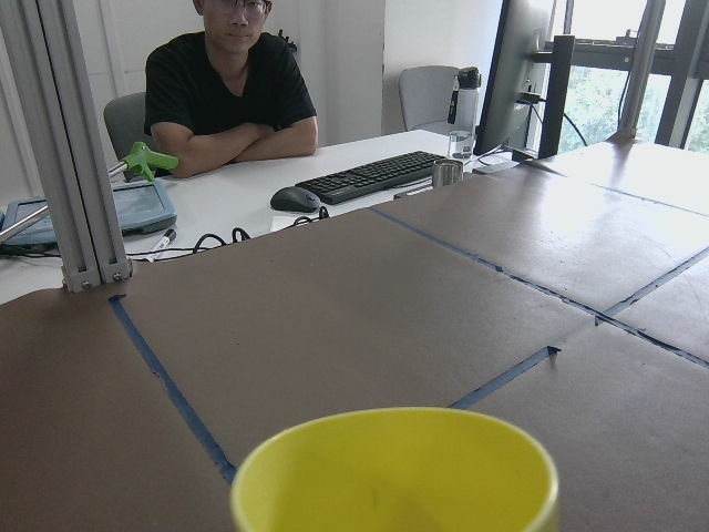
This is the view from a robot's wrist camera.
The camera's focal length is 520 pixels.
Checking: how far is the spot at pixel (x=421, y=162) from the spot at pixel (x=191, y=166)?
A) 56.5 cm
B) 36.2 cm
C) 23.2 cm
A

What depth does the camera see the spot at pixel (x=150, y=298) at?
A) 57.1 cm
B) 32.9 cm
C) 99.1 cm
D) 171.9 cm
A

what is distance of the spot at pixel (x=277, y=128) to the camera
A) 223.5 cm
B) 556.6 cm
C) 141.7 cm
D) 352.7 cm
C

I'm trying to tell which is farther from the camera, the spot at pixel (x=604, y=169) or the spot at pixel (x=191, y=166).
A) the spot at pixel (x=191, y=166)
B) the spot at pixel (x=604, y=169)
A

Judge whether the spot at pixel (x=421, y=162) lies more than 270 cm away from the camera.
A) No
B) Yes
A

So how far away from us is the spot at pixel (x=651, y=178) in this picture?
A) 160.1 cm
B) 95.9 cm
B

i need the depth for the spot at pixel (x=505, y=249)
A) 38.4 cm
B) 120.7 cm
C) 68.1 cm
D) 21.6 cm
C

